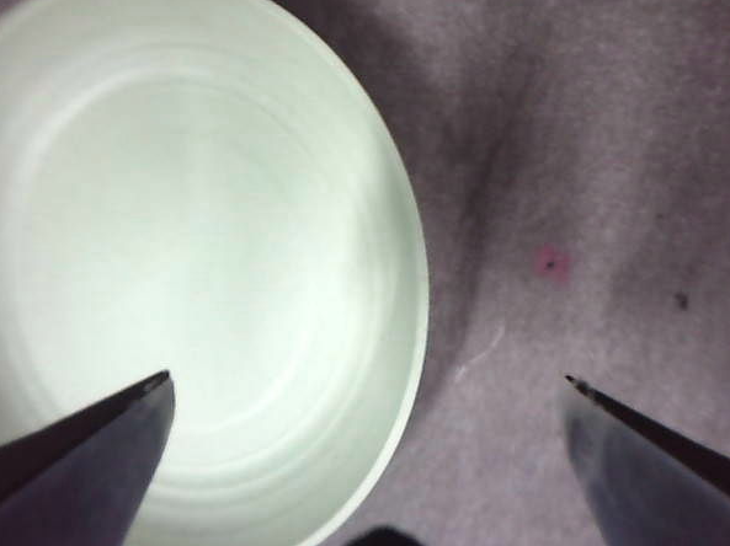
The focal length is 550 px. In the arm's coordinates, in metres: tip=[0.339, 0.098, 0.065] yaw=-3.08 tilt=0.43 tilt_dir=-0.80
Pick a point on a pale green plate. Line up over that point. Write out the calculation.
Pale green plate: at (196, 208)
Spot straight below the gripper: (410, 360)
Error right in the image ≈ -0.084 m
Error up in the image ≈ 0.047 m
Image right, in the arm's axes = (cos(yaw), sin(yaw)) = (cos(-3.08), sin(-3.08)) = (-0.998, -0.062)
Image up, in the arm's axes = (-sin(yaw), cos(yaw)) = (0.062, -0.998)
Move = error right × image right + error up × image up = -0.084 × (-0.998, -0.062) + 0.047 × (0.062, -0.998) = (0.087, -0.042) m
Target = tip + move = (0.339, 0.098) + (0.087, -0.042) = (0.426, 0.056) m
Distance to move = √(0.087² + (-0.042)²) = 0.097 m
Lined up already (within 0.02 m)? 0.097 ≥ 0.02, so no
